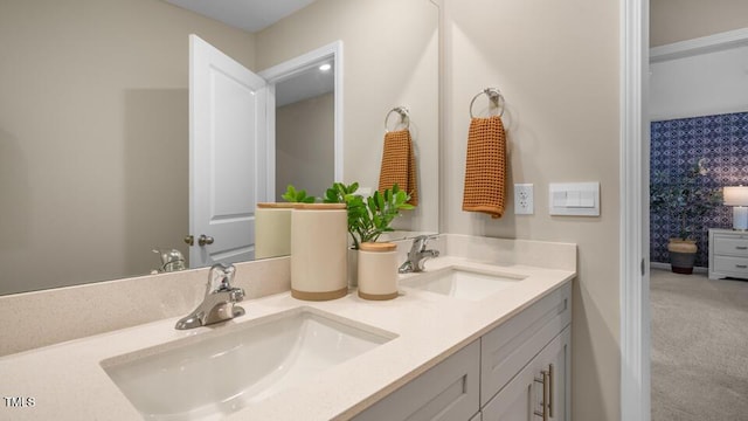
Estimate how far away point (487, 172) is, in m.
1.350
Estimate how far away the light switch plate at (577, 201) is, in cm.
125.4
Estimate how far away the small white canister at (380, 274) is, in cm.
93.0
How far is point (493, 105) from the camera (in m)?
1.409
